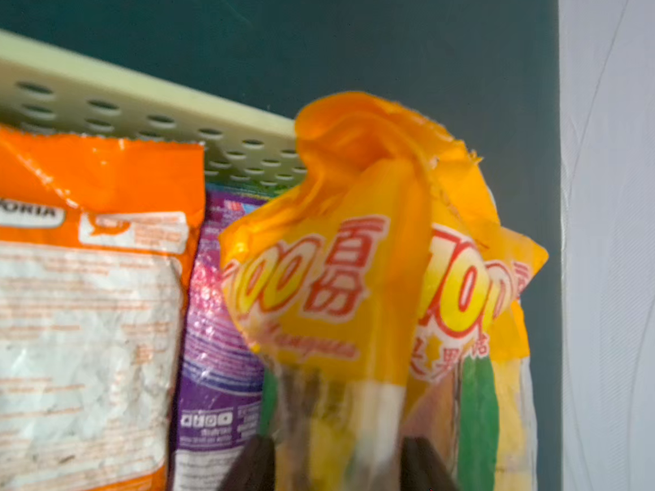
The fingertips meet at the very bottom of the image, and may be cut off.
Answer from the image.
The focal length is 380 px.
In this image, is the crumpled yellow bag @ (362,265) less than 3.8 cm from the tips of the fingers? No
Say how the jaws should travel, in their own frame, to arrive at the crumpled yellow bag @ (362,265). Right by 0.7 cm, then up by 4.6 cm, then forward by 1.1 cm
